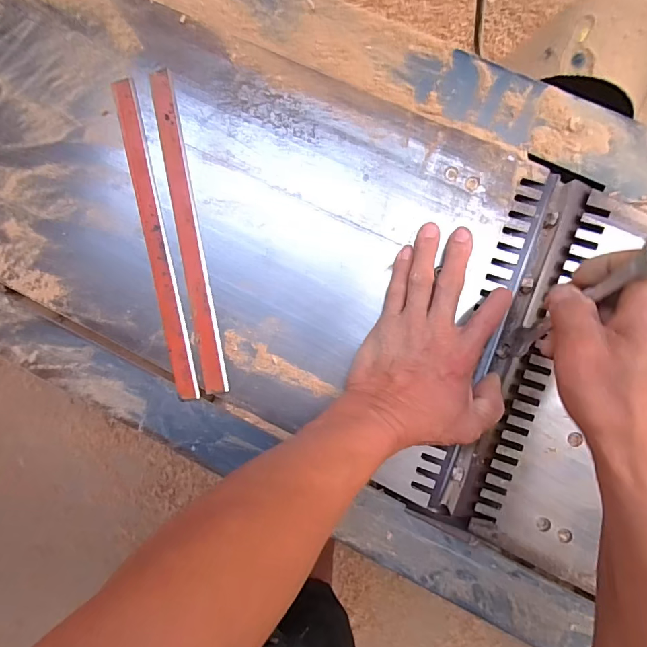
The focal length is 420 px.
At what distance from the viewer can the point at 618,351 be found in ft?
0.783

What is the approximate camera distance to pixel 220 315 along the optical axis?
1.309ft

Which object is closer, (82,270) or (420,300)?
(420,300)

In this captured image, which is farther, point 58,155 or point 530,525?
point 58,155

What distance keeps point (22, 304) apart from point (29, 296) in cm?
1.9

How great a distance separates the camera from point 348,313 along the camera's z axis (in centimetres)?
38.0

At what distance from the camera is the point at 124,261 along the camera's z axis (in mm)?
406

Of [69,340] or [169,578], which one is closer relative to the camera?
[169,578]

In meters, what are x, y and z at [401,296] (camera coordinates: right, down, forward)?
(0.065, -0.023, 0.352)

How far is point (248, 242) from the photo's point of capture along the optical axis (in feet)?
1.281

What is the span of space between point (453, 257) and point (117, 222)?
1.025ft

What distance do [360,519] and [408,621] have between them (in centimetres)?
109.6

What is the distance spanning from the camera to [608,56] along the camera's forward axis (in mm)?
331

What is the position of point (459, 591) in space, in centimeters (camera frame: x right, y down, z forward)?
(12.4, 24.3, 38.3)

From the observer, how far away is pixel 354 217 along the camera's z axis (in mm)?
376

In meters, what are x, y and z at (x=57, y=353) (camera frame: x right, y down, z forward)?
(-0.269, 0.030, 0.427)

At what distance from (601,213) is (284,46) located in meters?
0.312

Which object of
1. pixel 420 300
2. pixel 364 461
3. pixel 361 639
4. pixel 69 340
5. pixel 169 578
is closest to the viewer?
pixel 169 578

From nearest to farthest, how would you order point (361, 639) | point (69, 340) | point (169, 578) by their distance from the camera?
1. point (169, 578)
2. point (69, 340)
3. point (361, 639)

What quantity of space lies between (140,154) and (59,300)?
0.544 feet

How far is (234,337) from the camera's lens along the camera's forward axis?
1.300 feet

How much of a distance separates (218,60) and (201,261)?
184 millimetres

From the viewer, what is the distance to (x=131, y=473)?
1362 mm
